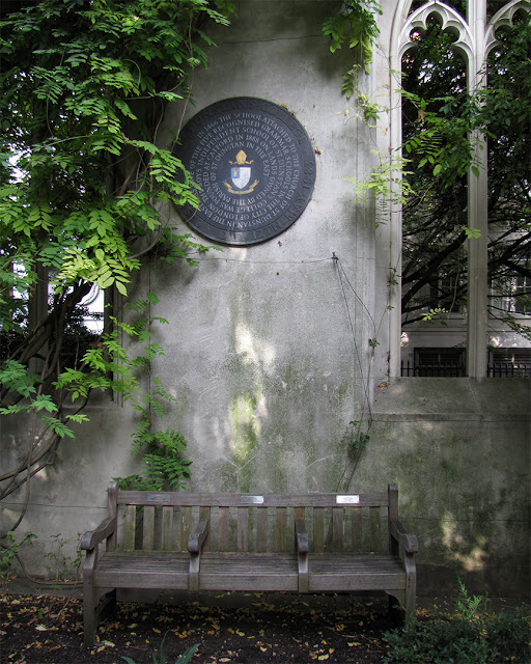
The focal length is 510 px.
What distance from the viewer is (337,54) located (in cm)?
434

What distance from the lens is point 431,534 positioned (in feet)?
13.7

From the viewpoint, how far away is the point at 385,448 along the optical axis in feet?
13.9

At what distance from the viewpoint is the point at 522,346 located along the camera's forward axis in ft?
57.9

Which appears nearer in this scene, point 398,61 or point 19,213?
point 19,213

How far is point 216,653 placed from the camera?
3258mm

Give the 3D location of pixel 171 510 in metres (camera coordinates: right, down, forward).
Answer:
(-0.69, 1.32, 3.79)

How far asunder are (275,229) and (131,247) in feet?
4.06

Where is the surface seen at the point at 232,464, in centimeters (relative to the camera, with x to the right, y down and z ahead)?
(-27, 111, 430)

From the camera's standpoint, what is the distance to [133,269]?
13.3 ft

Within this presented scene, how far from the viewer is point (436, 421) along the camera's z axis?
166 inches

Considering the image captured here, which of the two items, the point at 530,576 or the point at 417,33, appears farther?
the point at 417,33

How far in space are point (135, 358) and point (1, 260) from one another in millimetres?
1289

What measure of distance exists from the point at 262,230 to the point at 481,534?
3.08 meters

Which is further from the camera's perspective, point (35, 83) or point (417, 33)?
point (417, 33)

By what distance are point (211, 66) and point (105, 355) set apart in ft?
8.75

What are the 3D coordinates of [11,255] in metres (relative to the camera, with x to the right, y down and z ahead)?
(-1.95, -0.59, 3.93)

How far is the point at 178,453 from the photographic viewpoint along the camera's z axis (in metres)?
4.32

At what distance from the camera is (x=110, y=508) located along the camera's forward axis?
3.75 meters

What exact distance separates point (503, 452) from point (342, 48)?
143 inches

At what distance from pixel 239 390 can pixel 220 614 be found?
5.54ft
